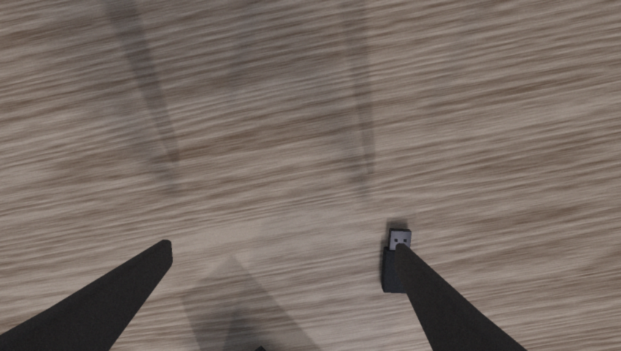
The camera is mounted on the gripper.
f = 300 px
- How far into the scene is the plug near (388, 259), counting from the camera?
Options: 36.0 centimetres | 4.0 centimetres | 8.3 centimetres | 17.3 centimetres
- 17.3 centimetres
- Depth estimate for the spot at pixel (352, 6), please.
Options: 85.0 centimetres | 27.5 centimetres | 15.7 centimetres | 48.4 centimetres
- 15.7 centimetres
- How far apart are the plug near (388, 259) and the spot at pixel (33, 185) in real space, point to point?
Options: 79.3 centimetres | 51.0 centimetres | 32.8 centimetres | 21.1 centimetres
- 21.1 centimetres
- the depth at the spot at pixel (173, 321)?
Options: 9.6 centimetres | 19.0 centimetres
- 19.0 centimetres
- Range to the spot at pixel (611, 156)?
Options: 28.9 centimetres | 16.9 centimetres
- 16.9 centimetres
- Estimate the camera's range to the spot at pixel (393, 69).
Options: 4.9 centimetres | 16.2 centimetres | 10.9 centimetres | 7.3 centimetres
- 16.2 centimetres
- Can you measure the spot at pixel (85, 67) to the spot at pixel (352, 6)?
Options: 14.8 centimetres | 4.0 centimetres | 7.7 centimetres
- 14.8 centimetres
